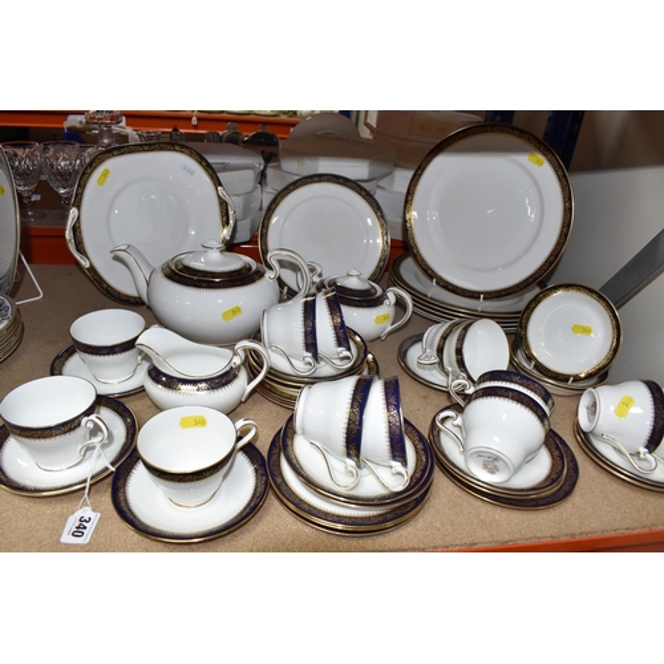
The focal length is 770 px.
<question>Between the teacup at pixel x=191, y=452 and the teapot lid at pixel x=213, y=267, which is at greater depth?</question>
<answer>The teapot lid sits farther back.</answer>
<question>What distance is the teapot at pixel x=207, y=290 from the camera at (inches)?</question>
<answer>I'd say 36.6 inches.</answer>
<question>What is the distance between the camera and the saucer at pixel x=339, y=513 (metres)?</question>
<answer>0.761 metres from the camera.</answer>
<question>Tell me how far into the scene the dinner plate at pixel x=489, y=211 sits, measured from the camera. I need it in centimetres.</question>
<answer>It's about 106.9 centimetres away.</answer>
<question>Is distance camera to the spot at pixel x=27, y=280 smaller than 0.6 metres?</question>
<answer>no</answer>
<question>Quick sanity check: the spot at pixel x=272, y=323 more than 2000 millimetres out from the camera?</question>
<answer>no</answer>
